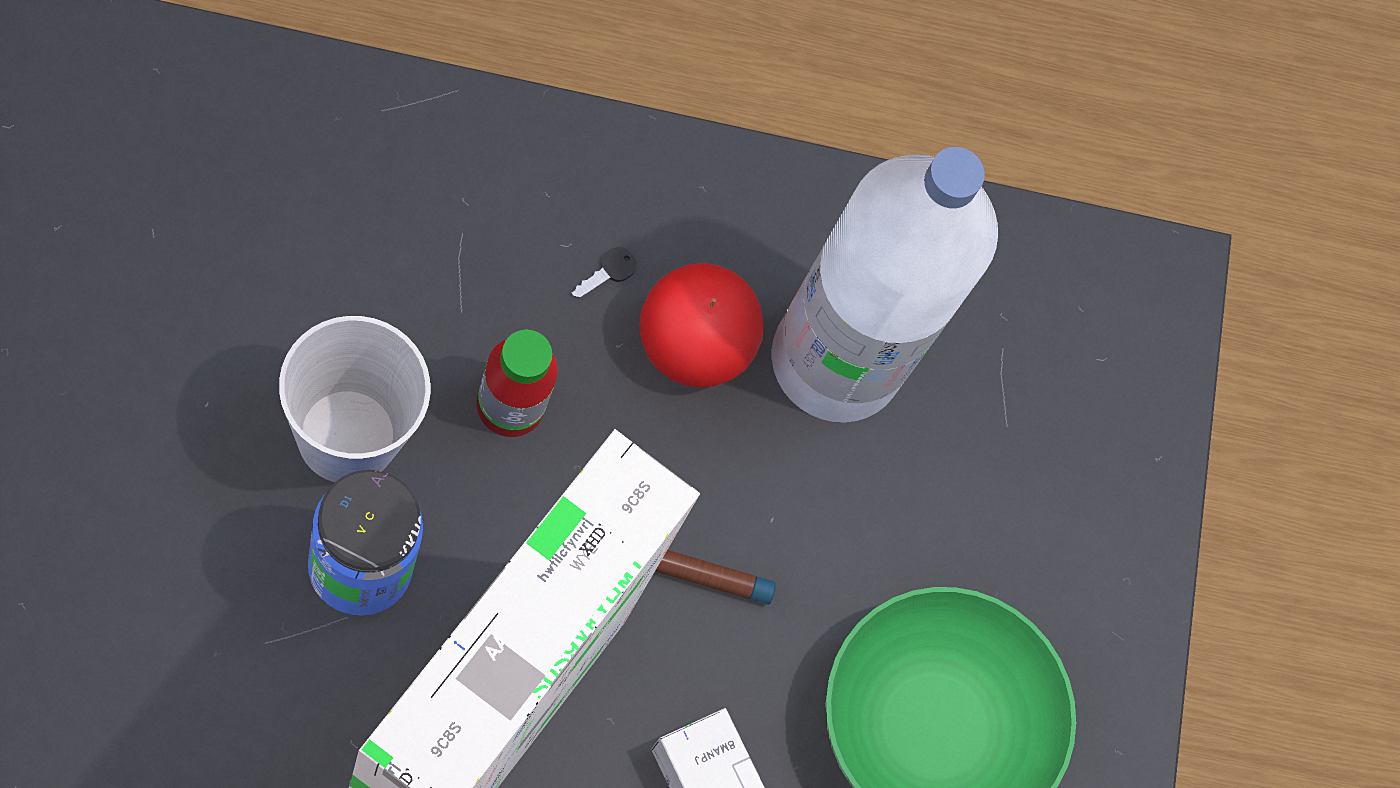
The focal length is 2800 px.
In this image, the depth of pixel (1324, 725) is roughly 2.60 metres.
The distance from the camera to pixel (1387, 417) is 2.71 metres.
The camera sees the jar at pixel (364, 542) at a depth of 1.61 metres.
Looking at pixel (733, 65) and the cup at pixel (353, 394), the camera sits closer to the cup at pixel (353, 394).
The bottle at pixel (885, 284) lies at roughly 1.59 metres from the camera.
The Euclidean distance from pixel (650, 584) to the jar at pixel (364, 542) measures 0.21 metres.
